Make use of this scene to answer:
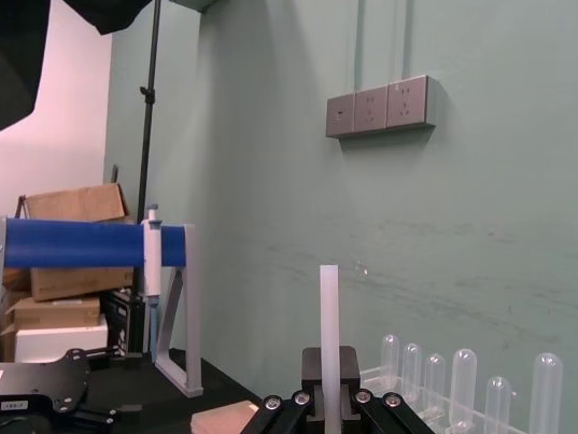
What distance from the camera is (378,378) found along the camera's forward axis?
34.2 cm

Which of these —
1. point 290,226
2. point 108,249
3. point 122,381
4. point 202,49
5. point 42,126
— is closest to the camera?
point 108,249

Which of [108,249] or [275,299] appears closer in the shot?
[108,249]

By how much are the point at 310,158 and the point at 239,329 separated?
0.56m

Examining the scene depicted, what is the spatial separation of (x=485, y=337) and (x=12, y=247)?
2.342 ft

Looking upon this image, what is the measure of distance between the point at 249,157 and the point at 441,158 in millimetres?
651

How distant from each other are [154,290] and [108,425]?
276 mm

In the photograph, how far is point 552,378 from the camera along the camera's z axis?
0.24 meters

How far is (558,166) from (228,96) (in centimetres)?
102.6

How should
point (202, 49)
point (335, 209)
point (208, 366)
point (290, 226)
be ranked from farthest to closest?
point (202, 49) → point (290, 226) → point (335, 209) → point (208, 366)

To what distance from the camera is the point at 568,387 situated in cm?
57.9

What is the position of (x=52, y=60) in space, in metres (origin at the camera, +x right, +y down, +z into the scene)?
(-1.308, -0.863, 2.348)

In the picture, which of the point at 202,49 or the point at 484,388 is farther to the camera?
the point at 202,49

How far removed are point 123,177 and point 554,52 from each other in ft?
6.85

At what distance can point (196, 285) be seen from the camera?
2.411ft

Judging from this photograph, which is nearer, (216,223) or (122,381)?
(122,381)

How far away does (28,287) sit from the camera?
1984mm

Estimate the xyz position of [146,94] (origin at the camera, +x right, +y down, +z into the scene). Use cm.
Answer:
(-38.6, -33.4, 115.5)

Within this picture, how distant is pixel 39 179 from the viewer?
7.696ft

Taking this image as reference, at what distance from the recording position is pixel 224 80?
1409mm

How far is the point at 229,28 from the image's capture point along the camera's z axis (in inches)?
54.97

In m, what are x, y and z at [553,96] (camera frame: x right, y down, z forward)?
(0.392, -0.179, 0.607)

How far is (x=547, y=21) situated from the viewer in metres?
0.62
